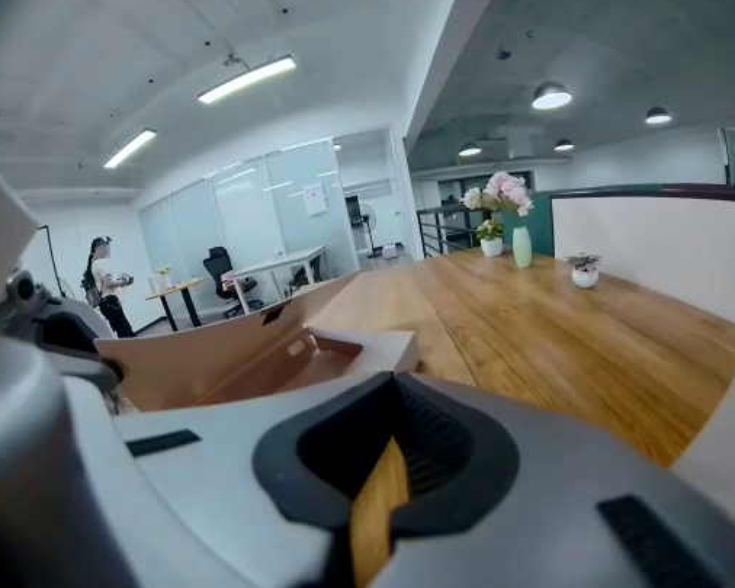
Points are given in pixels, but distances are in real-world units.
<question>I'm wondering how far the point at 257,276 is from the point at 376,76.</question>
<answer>Roughly 3.76 m in a straight line.</answer>
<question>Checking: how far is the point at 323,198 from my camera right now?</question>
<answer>I'd say 3.17 m.</answer>
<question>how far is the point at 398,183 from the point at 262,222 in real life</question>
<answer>Estimated: 2.30 m.</answer>
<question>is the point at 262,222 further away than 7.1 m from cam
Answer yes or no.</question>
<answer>No</answer>
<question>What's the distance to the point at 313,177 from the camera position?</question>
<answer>That's 3.08 m.</answer>
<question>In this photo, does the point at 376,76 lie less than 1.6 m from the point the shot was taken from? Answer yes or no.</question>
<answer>No</answer>
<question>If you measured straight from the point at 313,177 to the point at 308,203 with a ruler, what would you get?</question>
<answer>It's about 0.41 m.</answer>
